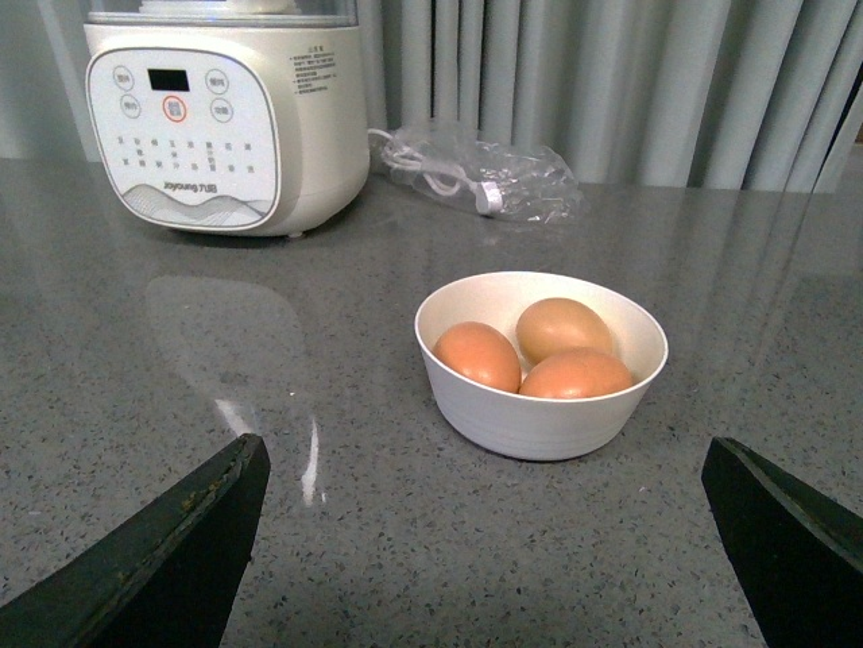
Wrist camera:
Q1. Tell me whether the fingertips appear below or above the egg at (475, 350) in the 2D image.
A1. below

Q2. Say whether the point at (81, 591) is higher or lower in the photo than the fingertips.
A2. lower

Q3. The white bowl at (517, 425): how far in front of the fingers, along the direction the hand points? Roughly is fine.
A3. 10 cm

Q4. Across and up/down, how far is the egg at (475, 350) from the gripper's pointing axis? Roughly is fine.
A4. 1 cm right, then 6 cm down

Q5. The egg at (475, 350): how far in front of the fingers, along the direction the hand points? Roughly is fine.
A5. 14 cm

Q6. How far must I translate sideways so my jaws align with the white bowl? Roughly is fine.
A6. 3 cm right

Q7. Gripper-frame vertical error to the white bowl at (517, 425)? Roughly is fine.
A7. 8 cm down

